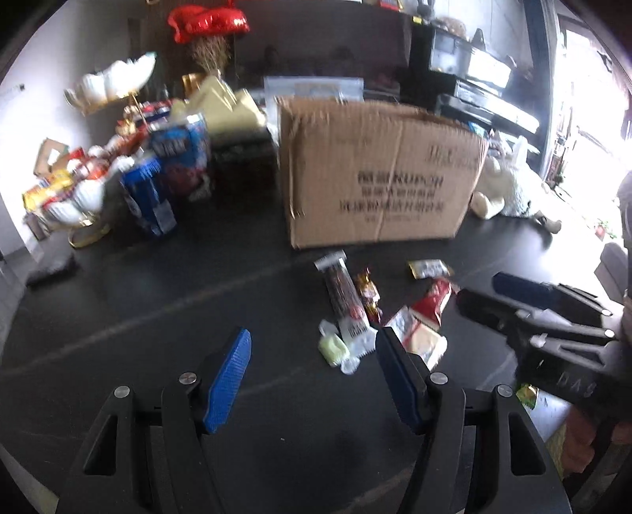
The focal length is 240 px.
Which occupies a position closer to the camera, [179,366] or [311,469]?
[311,469]

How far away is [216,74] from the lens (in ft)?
3.404

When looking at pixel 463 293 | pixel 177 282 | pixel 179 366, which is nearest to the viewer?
pixel 463 293

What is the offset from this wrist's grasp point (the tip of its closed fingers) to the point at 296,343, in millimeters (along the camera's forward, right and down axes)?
(72, -14, 30)

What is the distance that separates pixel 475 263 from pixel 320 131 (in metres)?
0.261

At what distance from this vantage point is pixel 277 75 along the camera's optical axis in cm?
117.6

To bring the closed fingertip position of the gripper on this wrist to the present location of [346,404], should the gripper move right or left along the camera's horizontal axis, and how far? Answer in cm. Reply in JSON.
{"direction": "right", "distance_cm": 2.6}

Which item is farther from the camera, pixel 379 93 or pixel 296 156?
pixel 379 93

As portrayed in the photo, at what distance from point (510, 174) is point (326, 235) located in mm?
401

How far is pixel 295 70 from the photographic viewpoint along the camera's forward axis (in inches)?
46.07

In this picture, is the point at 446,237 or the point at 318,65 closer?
the point at 446,237

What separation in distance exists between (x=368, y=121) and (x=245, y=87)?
1.515 m

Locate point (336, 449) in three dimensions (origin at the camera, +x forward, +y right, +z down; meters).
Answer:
(0.142, 0.017, 0.133)

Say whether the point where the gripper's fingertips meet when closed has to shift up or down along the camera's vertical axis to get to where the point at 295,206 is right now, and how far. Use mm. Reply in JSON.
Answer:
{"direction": "up", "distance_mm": 95}

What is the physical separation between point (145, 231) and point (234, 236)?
0.132 m

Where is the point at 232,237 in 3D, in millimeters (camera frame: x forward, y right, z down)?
(293, -102, -39)

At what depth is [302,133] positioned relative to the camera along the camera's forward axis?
17.8 centimetres

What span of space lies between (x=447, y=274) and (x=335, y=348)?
165 mm

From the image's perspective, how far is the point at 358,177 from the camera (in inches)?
8.51

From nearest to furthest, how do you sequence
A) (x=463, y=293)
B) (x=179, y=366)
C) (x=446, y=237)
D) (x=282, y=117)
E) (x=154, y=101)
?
(x=463, y=293) < (x=179, y=366) < (x=282, y=117) < (x=446, y=237) < (x=154, y=101)

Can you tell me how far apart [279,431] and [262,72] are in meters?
1.697

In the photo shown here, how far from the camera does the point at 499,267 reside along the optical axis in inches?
10.84

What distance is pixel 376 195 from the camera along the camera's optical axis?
233mm

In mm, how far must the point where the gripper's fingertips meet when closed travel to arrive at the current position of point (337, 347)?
71

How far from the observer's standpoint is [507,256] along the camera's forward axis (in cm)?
29.2

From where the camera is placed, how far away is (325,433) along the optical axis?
0.151 meters

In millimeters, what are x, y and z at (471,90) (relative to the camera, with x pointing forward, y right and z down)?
(979, 1008, -1131)
